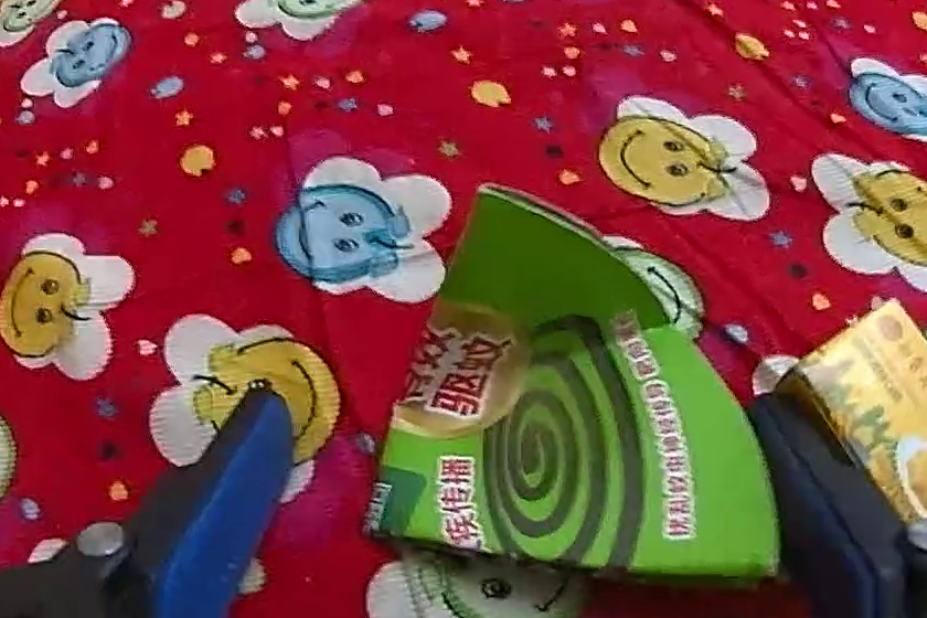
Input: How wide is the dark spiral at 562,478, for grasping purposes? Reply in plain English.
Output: 2.7 centimeters or so.
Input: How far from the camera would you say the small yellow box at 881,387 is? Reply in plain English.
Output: Around 10.1 centimeters.
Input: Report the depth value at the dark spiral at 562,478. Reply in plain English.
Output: Estimated at 10.4 centimeters.
